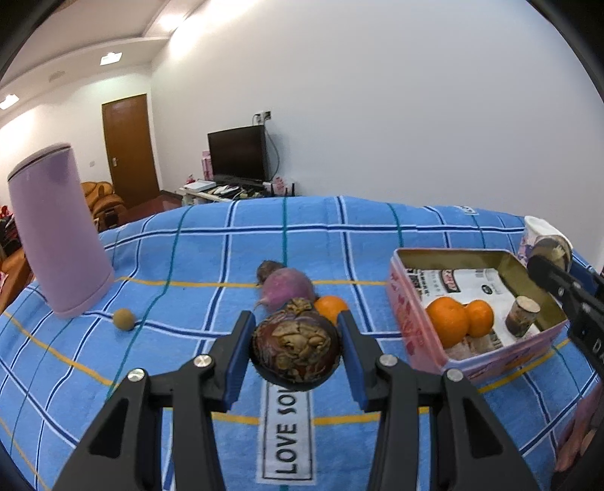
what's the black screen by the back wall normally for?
It's for displaying video or pictures.
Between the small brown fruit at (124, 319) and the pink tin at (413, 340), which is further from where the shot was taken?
small brown fruit
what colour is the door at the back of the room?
brown
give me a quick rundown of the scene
A black gripper is holding a dark, round, fruit-like item over a checked cloth. Around it are a purple root-like item, oranges, small brown round items, a tall cylinder and an open tin lined with printed paper. Behind are a white wall, a black screen on a stand and a door.
